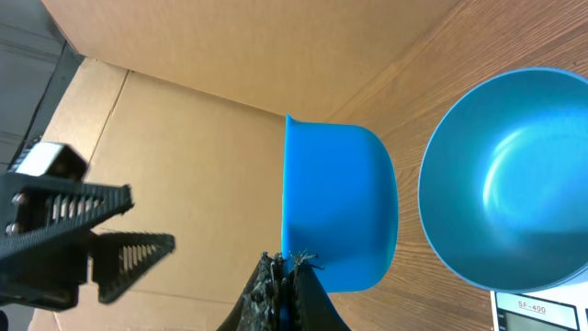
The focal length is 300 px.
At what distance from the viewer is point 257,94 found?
852 mm

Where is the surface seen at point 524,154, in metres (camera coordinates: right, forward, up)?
(0.212, 0.270, 0.008)

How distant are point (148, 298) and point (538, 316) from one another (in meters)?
0.804

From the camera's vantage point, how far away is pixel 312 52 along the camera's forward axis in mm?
647

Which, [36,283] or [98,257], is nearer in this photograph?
[36,283]

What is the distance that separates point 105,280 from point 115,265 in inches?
0.58

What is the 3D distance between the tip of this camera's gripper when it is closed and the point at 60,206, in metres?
0.192

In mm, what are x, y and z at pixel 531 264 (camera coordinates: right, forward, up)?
(190, 234, -80)

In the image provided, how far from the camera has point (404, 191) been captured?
494 millimetres

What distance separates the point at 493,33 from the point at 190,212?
0.778 m

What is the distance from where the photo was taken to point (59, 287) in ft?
0.743

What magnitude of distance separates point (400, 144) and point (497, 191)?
25.8 centimetres

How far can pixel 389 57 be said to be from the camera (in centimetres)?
61.7

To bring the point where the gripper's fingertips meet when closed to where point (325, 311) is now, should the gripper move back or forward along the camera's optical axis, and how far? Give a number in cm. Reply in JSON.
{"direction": "back", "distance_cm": 3.4}

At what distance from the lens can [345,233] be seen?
9.4cm

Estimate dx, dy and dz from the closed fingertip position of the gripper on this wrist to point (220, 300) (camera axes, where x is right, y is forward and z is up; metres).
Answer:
(-0.194, 0.723, -0.341)

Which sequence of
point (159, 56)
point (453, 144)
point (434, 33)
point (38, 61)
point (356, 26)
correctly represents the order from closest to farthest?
point (453, 144), point (434, 33), point (356, 26), point (159, 56), point (38, 61)

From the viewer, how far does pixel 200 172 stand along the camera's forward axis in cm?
87.3

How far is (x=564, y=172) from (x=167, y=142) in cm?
85.7

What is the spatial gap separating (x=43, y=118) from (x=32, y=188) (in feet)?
7.992

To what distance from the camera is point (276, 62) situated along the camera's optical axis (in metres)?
0.701

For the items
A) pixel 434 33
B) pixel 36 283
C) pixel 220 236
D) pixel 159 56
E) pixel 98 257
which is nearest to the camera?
pixel 36 283

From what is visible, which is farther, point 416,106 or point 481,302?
point 416,106

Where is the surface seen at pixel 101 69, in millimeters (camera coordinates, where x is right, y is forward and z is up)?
(-558, 868, 277)

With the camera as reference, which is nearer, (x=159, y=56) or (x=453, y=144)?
(x=453, y=144)

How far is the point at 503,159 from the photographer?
286 mm

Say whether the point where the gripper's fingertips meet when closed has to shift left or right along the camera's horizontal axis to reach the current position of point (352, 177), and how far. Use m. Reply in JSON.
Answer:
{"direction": "right", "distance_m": 0.020}
